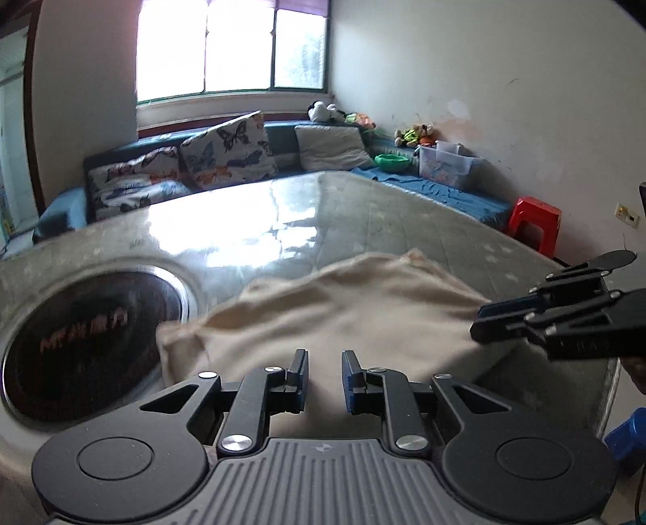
Question: between the cream garment at [355, 319] and point [411, 55] which is further from camera
Answer: Point [411, 55]

Question: Could you estimate how far point [213, 343] is from the camera?
Answer: 19.8 centimetres

Question: From the camera, how far is point [379, 304]?
Answer: 24.5 centimetres

Question: What's the camera depth reading for point [206, 40]?
Answer: 185.7 centimetres

Question: i need the depth for point [242, 192]
Answer: 55.1 centimetres

Question: What's the distance between point [242, 192] and point [160, 199]?
Answer: 113.3 centimetres

